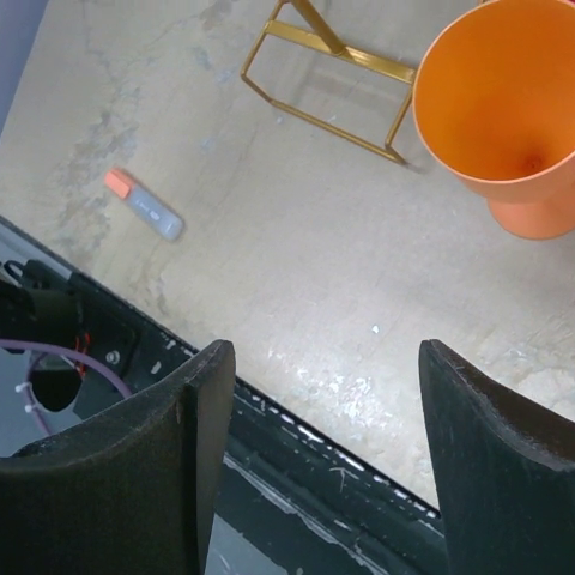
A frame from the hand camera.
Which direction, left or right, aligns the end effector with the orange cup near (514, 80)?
right
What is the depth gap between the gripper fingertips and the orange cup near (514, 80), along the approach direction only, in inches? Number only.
6.7
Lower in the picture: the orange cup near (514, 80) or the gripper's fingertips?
the gripper's fingertips
